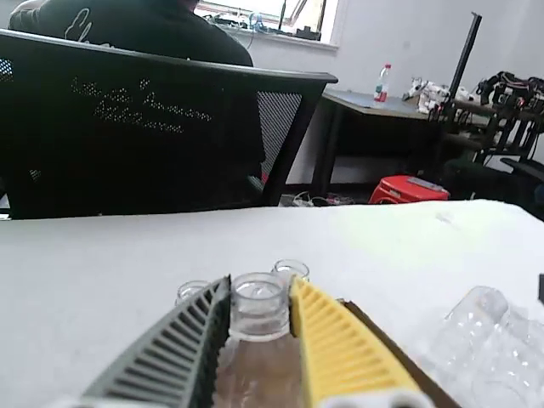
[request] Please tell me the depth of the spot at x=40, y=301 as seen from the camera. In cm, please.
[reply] 31.3cm
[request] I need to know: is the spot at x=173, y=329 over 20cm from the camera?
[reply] no
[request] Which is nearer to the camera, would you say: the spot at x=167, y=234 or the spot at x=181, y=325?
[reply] the spot at x=181, y=325
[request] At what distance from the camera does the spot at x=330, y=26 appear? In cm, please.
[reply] 201.8cm
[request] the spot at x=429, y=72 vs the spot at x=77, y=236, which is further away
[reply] the spot at x=429, y=72
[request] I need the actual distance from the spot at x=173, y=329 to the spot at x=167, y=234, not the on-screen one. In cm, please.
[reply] 33.3cm
